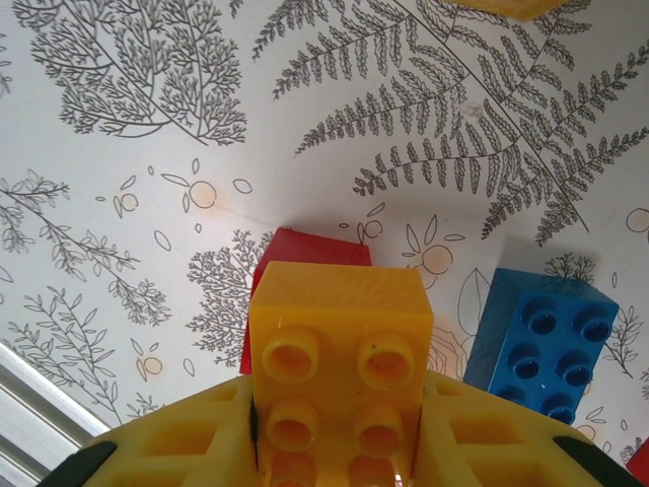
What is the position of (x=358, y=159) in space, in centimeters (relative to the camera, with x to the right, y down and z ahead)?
(1.0, -2.7, 12.6)

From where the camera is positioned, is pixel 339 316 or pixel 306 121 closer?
pixel 339 316

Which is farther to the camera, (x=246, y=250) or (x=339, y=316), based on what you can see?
(x=246, y=250)

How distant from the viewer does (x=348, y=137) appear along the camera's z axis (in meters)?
0.12

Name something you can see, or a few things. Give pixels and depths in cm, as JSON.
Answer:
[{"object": "blue brick", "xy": [543, 340], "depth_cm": 12.1}, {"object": "yellow-orange lego brick", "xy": [338, 334], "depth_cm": 7.0}, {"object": "red brick", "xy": [305, 248], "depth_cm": 12.3}]

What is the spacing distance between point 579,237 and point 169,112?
0.14 metres

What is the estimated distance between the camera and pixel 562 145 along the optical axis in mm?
123

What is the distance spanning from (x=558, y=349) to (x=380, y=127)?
88 mm

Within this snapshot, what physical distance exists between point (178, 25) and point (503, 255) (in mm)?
126

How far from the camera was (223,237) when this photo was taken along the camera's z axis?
136 millimetres

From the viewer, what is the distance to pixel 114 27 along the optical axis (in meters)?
0.12

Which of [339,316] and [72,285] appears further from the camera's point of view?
[72,285]

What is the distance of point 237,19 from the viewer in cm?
11.5

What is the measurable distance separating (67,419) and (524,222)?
7.63 inches

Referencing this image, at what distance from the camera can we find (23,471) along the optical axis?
0.565 feet

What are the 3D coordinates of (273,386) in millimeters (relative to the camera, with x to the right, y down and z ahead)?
(-10, 27, 74)

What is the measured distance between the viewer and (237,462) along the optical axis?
2.56 inches

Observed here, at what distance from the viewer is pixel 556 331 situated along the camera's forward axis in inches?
4.68
